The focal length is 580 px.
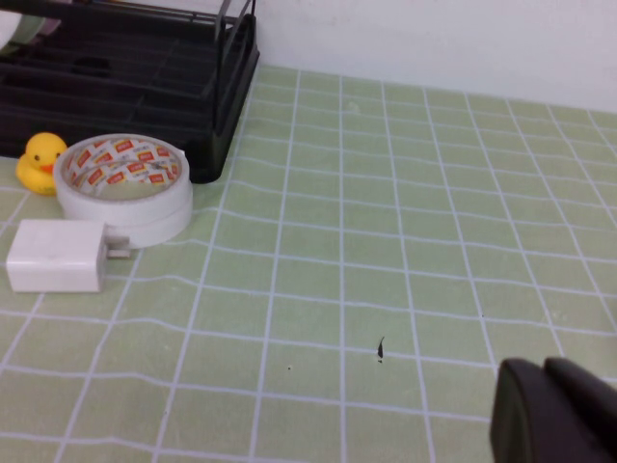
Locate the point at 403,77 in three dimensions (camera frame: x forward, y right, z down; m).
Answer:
(0.684, 0.113, -0.194)

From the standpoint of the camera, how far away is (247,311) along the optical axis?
0.387m

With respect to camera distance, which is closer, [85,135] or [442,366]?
[442,366]

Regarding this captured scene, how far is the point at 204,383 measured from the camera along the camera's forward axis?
0.344 metres

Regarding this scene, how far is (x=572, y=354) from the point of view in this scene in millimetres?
404

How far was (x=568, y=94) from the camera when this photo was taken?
0.688 metres

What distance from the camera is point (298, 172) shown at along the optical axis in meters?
0.513

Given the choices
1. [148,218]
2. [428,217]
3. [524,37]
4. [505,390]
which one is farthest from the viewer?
[524,37]

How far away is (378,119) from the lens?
1.985 feet

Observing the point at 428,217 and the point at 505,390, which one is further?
the point at 428,217

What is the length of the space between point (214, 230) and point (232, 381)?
134mm

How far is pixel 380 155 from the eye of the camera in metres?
0.551

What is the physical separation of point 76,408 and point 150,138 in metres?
0.214

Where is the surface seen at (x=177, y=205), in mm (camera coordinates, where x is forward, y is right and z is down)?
(421, -93, -28)

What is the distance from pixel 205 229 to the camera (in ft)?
1.442

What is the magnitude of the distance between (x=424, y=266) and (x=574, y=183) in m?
0.215

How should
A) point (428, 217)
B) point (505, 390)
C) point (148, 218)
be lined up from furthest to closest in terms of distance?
1. point (428, 217)
2. point (148, 218)
3. point (505, 390)

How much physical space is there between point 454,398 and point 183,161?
25.2 centimetres

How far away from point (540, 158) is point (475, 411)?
32.4cm

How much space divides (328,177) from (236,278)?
0.489 feet

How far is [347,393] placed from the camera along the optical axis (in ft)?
1.161

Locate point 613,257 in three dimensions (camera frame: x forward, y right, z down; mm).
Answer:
(488, 254, 11)
